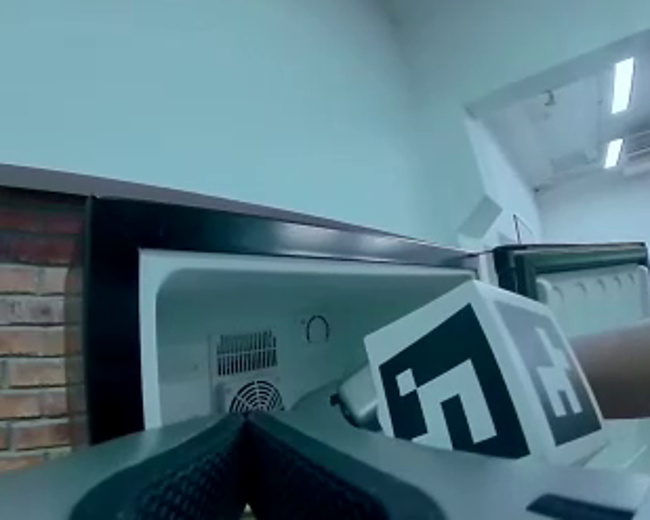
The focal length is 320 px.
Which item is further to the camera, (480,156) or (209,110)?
(480,156)

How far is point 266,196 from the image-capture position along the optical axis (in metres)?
0.76

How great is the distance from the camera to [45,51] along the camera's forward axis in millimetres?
385

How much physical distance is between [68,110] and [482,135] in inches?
79.63

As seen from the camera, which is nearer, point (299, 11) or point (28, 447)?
point (28, 447)

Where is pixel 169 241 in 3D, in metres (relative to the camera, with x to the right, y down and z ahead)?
(-0.066, -0.008, 0.124)

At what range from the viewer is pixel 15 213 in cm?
41.3

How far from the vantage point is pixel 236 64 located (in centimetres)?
76.4

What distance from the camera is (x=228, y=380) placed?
35.5cm

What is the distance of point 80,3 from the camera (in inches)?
17.41

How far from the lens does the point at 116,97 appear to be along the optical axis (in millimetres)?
497

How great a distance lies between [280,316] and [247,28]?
894 mm

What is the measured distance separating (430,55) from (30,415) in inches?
90.94

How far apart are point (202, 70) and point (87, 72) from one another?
0.953 ft

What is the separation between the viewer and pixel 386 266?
0.24 m

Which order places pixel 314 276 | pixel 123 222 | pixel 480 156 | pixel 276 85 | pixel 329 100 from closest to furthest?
1. pixel 123 222
2. pixel 314 276
3. pixel 276 85
4. pixel 329 100
5. pixel 480 156

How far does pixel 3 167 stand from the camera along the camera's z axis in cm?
33.1

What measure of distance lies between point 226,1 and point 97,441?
112.6 centimetres

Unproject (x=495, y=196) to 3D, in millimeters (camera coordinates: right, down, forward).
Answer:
(892, -319, 1635)

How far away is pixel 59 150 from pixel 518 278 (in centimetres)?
70.5

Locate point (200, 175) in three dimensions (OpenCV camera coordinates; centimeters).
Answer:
(-25.7, -18.3, 62.4)

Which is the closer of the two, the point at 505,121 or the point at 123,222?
the point at 123,222

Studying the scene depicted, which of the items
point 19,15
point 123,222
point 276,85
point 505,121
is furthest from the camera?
point 505,121
